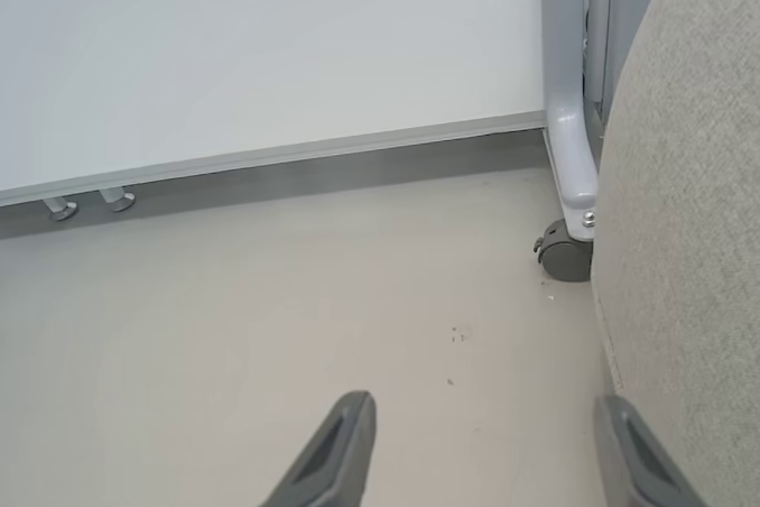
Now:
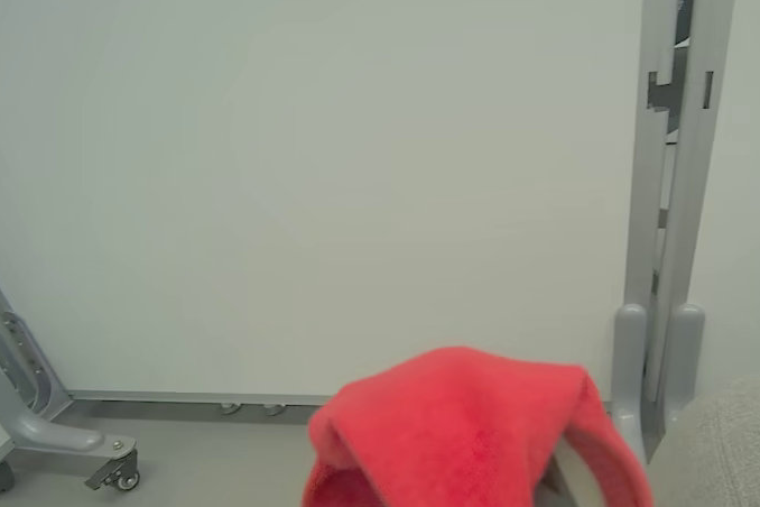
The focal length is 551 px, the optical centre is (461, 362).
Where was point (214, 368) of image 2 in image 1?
[13, 147]
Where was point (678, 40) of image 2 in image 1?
out of view
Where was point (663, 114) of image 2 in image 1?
out of view
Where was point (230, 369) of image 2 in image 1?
[35, 145]
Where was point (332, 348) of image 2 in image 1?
[161, 84]
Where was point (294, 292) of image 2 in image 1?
out of view
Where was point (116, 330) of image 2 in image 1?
out of view
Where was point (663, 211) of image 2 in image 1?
out of view
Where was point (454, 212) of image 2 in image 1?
out of view
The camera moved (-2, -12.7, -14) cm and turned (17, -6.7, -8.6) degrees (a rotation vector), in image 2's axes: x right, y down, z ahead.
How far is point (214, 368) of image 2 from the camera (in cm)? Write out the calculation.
In image 1: (13, 147)
Lens distortion: too large to triangulate
Depth by eye ≈ 87.2 cm
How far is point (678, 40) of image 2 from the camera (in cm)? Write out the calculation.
In image 1: out of view, so can't triangulate
Depth by eye ≈ 54.2 cm
